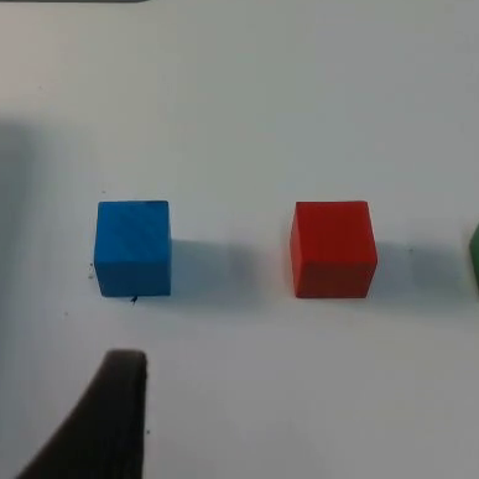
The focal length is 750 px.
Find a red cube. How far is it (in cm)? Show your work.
Location: (332, 240)
Opposite edges: (332, 202), (334, 298)
Apparent size = sqrt((334 - 332)^2 + (298 - 202)^2) = 96 px
Physical size: about 6.6 cm
Distance = focal length * physical size / apparent size = 750 * 6.6 / 96 = 51.6 cm
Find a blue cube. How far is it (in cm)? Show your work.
Location: (134, 237)
Opposite edges: (132, 202), (132, 296)
Apparent size = 296 - 202 = 94 px
Physical size: about 6.5 cm
Distance = focal length * physical size / apparent size = 750 * 6.5 / 94 = 51.9 cm
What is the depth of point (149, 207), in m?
0.513
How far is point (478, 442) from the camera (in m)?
0.459
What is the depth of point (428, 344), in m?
0.498
